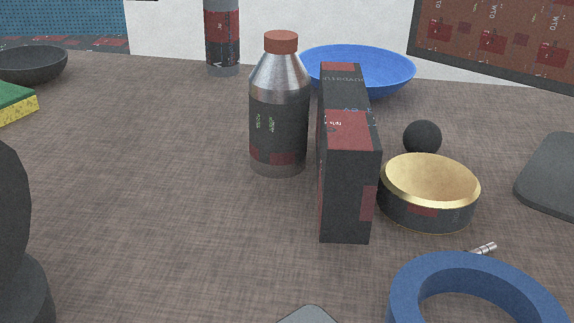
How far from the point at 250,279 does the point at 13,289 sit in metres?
0.153

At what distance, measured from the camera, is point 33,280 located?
0.308 meters

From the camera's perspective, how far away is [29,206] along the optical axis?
0.975 feet

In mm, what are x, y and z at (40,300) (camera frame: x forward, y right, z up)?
(297, -148, -84)

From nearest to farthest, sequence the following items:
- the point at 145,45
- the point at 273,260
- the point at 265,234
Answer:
the point at 273,260
the point at 265,234
the point at 145,45

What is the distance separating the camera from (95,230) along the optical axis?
40.3cm

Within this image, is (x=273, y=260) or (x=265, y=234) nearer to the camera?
(x=273, y=260)

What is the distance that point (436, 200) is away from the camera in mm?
394

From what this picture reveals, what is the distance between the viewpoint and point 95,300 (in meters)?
0.340

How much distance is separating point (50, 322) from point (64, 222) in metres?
0.121

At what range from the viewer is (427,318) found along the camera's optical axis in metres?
0.337

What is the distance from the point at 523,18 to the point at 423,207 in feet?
0.704

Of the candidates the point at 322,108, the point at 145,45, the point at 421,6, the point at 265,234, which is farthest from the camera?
the point at 145,45

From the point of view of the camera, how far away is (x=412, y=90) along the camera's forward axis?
67.3 cm

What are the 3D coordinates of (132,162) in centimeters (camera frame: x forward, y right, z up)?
(49.3, -15.4, -0.1)

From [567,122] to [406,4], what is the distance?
486 millimetres

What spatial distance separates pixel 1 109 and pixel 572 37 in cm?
57.8

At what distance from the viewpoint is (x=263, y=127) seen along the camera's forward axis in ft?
1.481

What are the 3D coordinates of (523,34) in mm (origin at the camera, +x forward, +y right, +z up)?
(467, 223, 120)

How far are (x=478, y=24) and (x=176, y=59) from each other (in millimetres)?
439

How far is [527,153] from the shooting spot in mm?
534
